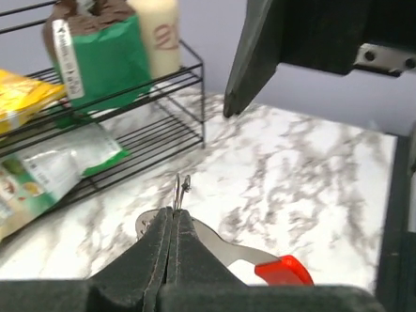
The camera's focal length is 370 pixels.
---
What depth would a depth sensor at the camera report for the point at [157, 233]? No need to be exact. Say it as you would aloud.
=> Four inches
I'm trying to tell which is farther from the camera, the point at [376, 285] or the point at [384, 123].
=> The point at [384, 123]
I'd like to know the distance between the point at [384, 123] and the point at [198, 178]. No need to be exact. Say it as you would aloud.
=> Sixteen inches
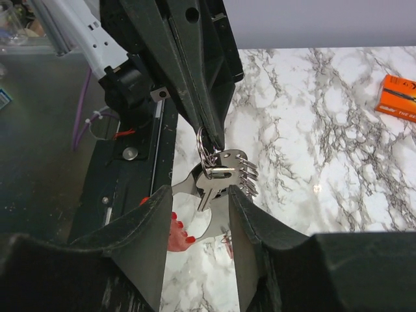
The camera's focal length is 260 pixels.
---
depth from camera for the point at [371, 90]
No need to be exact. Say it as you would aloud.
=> Twenty-three inches
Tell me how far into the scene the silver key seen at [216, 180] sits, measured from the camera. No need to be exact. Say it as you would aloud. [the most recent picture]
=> Six inches
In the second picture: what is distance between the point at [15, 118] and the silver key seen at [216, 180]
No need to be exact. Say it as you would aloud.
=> Twenty-four inches
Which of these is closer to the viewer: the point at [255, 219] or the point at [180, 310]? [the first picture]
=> The point at [180, 310]
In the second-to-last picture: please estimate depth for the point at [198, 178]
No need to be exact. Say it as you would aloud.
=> Twenty-five inches
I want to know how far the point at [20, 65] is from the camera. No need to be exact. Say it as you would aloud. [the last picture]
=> Twenty-six inches
